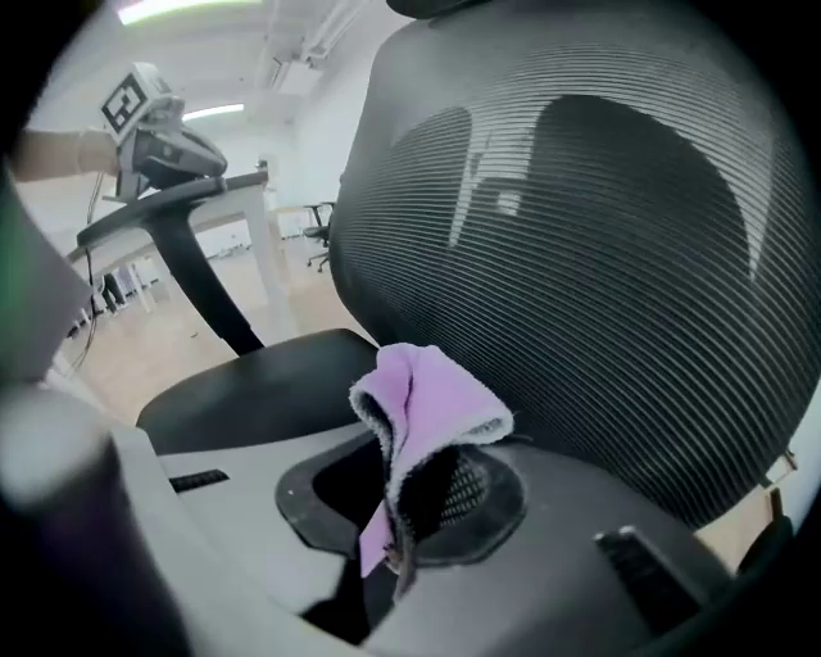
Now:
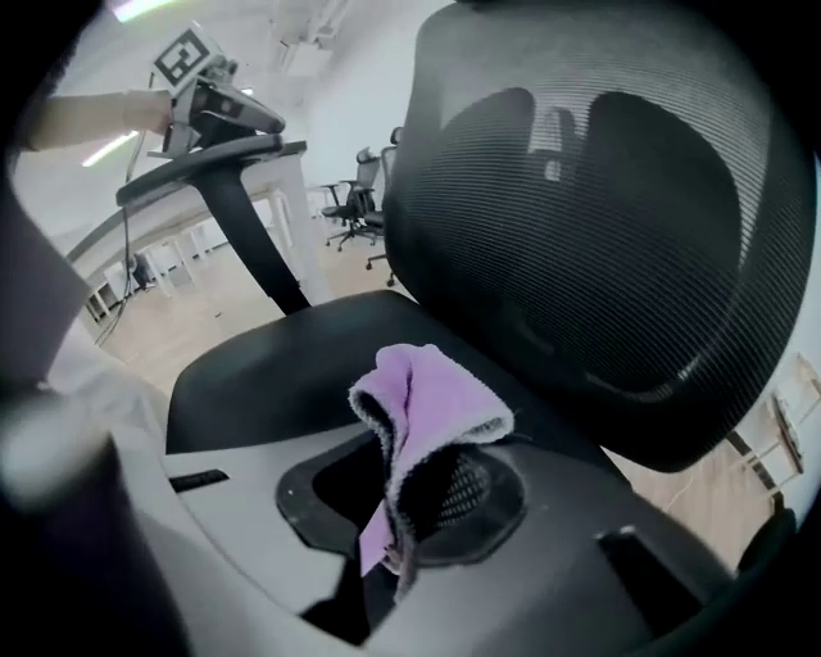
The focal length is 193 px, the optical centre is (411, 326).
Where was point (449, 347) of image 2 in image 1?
hidden
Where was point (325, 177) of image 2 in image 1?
[309, 197]
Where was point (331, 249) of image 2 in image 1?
[312, 269]
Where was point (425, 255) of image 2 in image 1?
[367, 302]
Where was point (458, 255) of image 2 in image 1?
[394, 307]
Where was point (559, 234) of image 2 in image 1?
[494, 293]
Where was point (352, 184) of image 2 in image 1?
[333, 205]
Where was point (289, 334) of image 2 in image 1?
[237, 379]
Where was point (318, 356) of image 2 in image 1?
[261, 406]
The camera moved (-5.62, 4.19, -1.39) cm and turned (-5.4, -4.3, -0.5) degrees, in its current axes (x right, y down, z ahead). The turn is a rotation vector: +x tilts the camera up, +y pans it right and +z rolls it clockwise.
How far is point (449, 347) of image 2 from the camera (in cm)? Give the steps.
In image 1: hidden, so can't triangulate
Depth by eye ≈ 27.5 cm
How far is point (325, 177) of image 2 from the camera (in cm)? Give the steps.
In image 1: (309, 197)
Lens distortion: too large to triangulate
Depth by eye ≈ 286.5 cm
